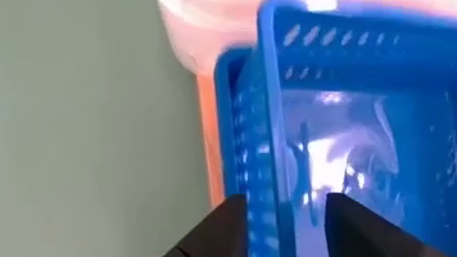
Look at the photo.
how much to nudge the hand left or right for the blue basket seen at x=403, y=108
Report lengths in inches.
right: 2.7

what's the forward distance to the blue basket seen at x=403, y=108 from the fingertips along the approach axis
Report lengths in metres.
0.122

